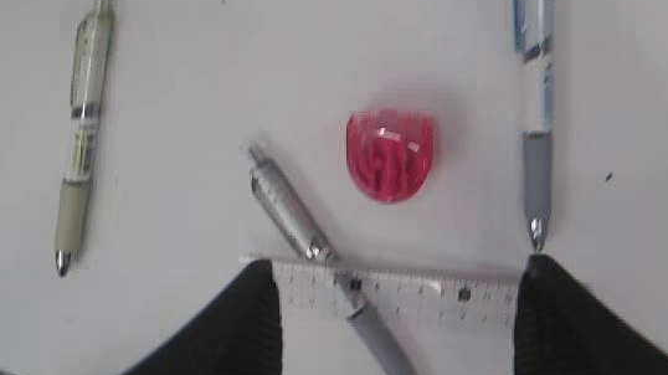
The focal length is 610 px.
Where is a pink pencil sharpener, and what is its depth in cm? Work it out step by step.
Position in the image: (391, 155)
Edges: (392, 109), (392, 203)
Size in the image = 203 - 109 = 94 px
Actual size ≈ 4.0 cm
Depth = focal length * actual size / size in the image = 610 * 4.0 / 94 = 26.0 cm
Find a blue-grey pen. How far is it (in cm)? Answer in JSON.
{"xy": [534, 101], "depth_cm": 25.2}
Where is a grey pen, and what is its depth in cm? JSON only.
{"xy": [325, 263], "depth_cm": 28.4}
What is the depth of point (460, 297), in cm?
28.1
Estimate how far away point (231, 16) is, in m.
0.277
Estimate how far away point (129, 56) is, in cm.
28.9
